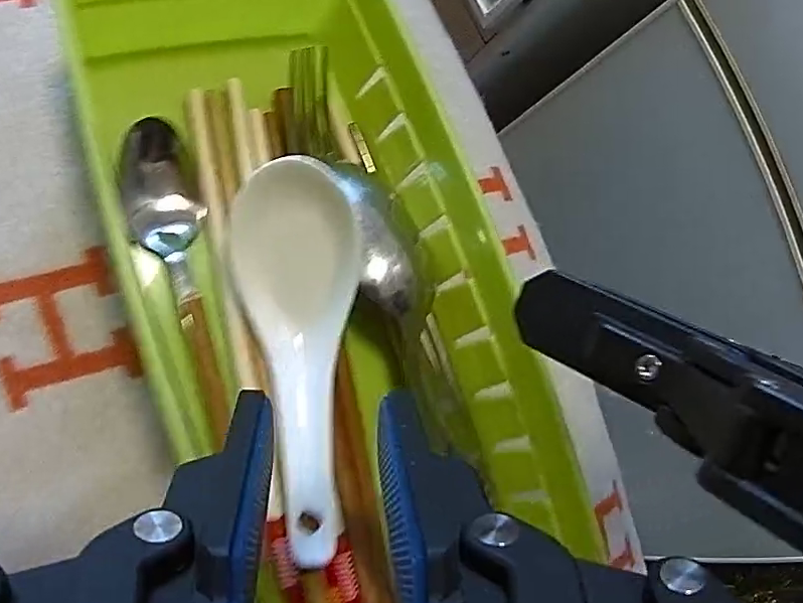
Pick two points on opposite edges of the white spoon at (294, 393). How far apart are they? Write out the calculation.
Actual span ≈ 12.1 cm
Edge pixels: (294, 156), (294, 561)
Span in pixels = 561 − 156 = 405 px
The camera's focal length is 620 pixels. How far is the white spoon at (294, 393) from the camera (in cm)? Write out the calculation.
Depth = focal length × actual span / span in pixels = 620 × 12.1 / 405 = 18.5 cm
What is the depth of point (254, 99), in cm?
22.7
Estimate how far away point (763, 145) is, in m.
0.413
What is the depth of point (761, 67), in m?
0.397
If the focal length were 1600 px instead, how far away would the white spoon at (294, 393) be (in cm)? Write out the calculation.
Depth = focal length × actual span / span in pixels = 1600 × 12.1 / 405 = 47.8 cm
